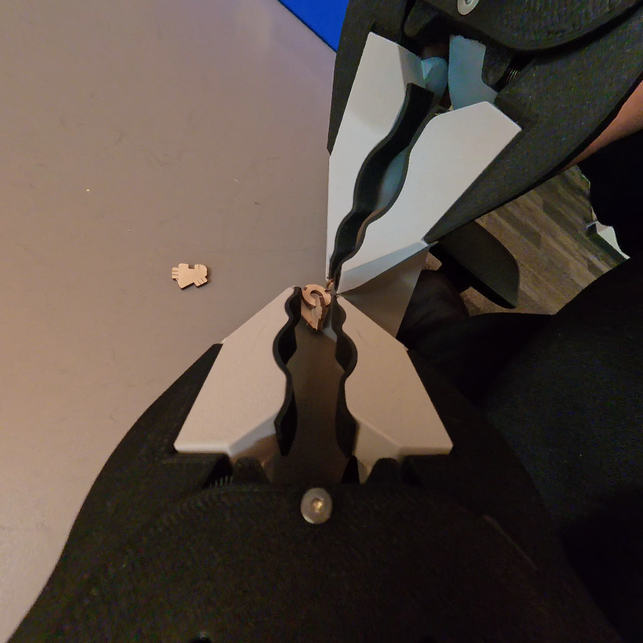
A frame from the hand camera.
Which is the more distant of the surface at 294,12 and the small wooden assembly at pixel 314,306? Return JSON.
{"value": "surface at 294,12"}

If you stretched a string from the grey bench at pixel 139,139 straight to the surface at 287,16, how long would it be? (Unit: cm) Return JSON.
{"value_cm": 25}

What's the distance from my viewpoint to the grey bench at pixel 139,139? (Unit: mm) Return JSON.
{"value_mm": 161}

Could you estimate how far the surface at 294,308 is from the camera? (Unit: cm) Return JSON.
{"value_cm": 12}

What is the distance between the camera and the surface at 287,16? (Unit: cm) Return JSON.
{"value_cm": 28}

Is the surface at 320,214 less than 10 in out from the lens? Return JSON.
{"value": true}

